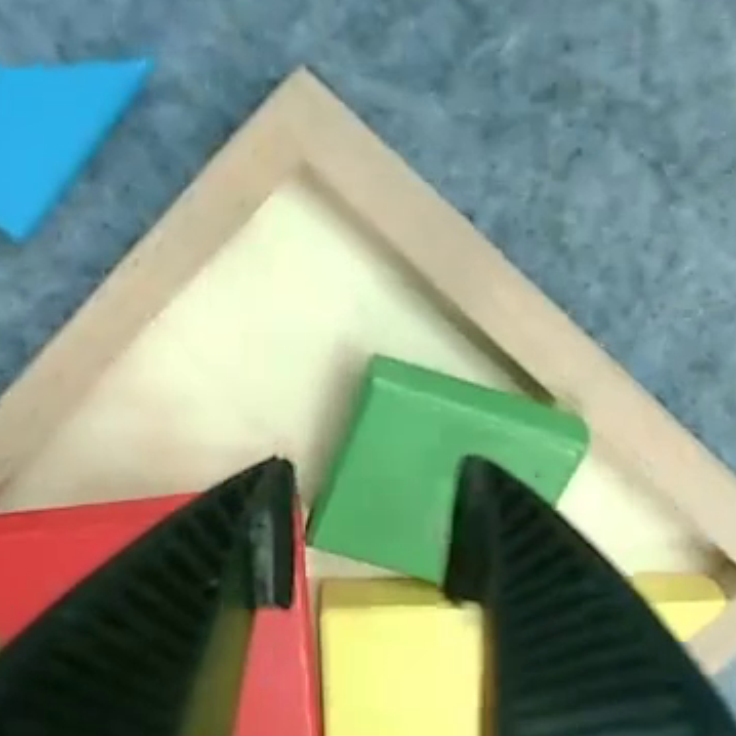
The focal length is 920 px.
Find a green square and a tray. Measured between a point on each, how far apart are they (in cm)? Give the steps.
Green square: at (431, 460), depth ≈ 14.5 cm
Tray: at (300, 99), depth ≈ 13.2 cm
Offset across the image ≈ 5.7 cm
Depth offset = 14.5 − 13.2 = 1.3 cm
Total distance = √(offset across the image² + depth offset²) = √(5.7² + 1.3²) = 5.8 cm
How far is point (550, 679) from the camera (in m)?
0.087
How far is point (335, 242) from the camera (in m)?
0.143
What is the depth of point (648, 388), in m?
0.154
